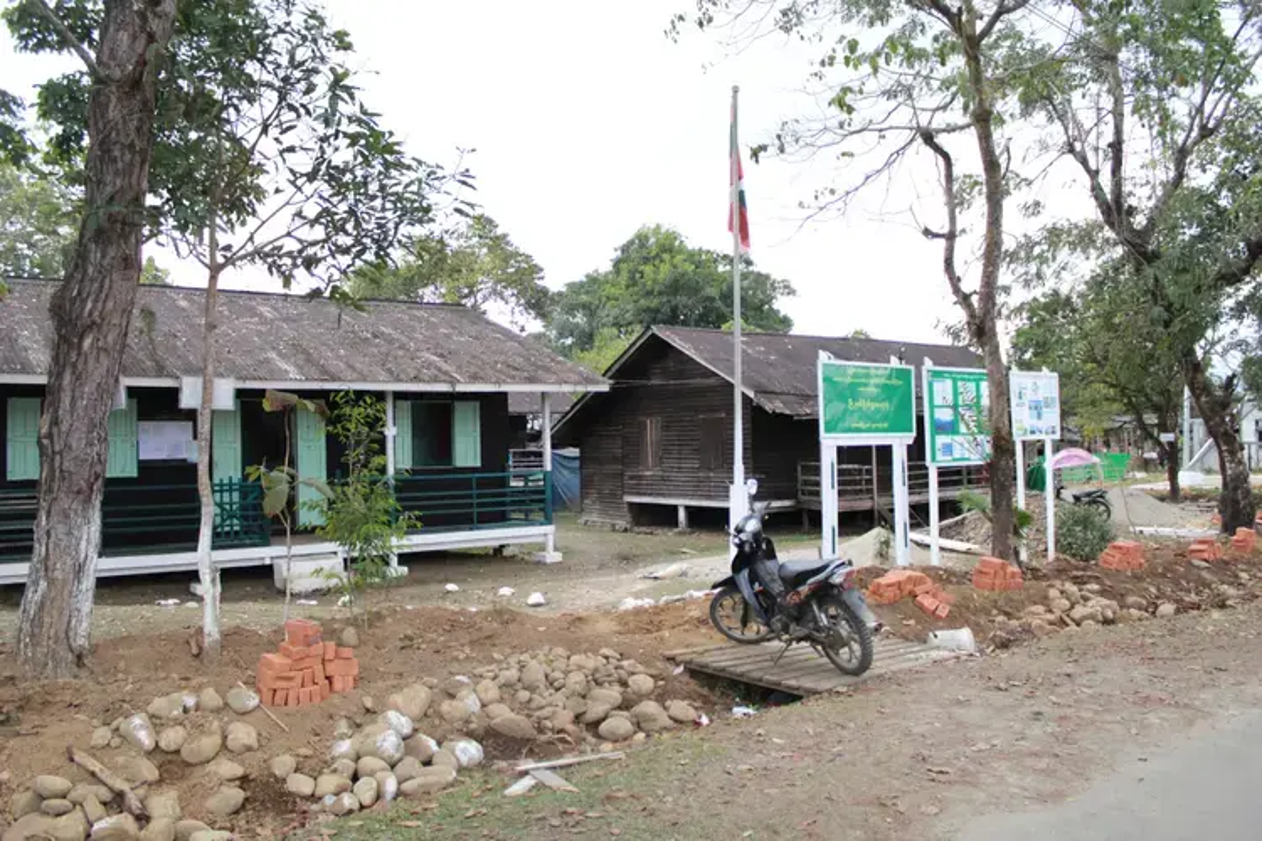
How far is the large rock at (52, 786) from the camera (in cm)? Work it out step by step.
Opposite edges: (31, 786), (73, 786)
Real size ≈ 19.4 cm
Apparent size = 73 - 31 = 42 px
Focal length ≈ 1010 px
Depth = focal length · real size / apparent size = 1010 · 19.4 / 42 = 466.5 cm
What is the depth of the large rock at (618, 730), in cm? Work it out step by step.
Opposite edges: (597, 730), (636, 730)
Real size ≈ 24.4 cm
Apparent size = 636 - 597 = 39 px
Depth = focal length · real size / apparent size = 1010 · 24.4 / 39 = 631.9 cm
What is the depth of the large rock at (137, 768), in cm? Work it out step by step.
Opposite edges: (116, 770), (158, 769)
Real size ≈ 20.8 cm
Apparent size = √((158 - 116)² + (770 - 769)²) = 42 px
Depth = focal length · real size / apparent size = 1010 · 20.8 / 42 = 500.2 cm
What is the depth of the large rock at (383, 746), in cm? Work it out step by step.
Opposite edges: (356, 747), (404, 747)
Real size ≈ 25.4 cm
Apparent size = 404 - 356 = 48 px
Depth = focal length · real size / apparent size = 1010 · 25.4 / 48 = 534.5 cm
